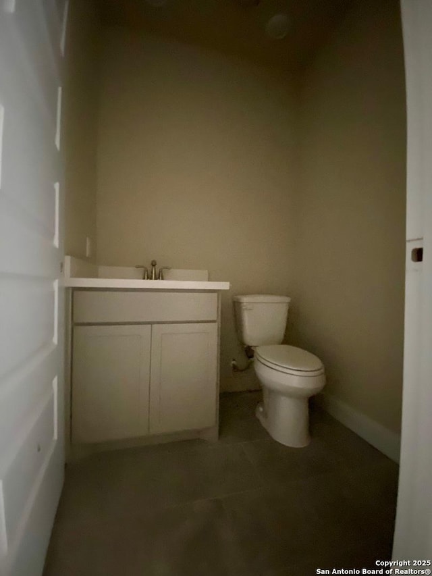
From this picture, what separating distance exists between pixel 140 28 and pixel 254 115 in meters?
0.96

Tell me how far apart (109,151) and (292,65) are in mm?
1613

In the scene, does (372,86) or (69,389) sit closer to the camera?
(69,389)

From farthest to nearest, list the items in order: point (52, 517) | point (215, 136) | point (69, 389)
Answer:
point (215, 136), point (69, 389), point (52, 517)

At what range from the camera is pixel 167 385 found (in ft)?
3.89

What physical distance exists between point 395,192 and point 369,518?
1.43 meters

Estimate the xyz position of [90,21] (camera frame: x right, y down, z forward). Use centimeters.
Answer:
(-71, -152, 134)

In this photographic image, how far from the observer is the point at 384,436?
1.22m

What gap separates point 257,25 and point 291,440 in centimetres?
261

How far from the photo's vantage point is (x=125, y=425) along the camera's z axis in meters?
1.13

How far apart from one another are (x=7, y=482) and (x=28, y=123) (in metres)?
0.77

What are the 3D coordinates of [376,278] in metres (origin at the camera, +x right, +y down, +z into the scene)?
(0.88, -0.05, 1.29)

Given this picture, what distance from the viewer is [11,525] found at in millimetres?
476

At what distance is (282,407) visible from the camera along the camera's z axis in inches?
50.3

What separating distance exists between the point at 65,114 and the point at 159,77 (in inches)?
46.0

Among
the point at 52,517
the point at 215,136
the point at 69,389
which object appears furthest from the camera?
the point at 215,136

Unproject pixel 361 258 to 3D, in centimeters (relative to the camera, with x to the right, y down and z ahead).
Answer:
(86, -17, 138)

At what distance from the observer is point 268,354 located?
1.33m

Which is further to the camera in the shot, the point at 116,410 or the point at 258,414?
the point at 258,414

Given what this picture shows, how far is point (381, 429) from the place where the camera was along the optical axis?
1246 millimetres

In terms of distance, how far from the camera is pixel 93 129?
149cm

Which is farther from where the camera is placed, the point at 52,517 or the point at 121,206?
the point at 121,206

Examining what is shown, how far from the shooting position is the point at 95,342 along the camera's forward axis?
1.09m
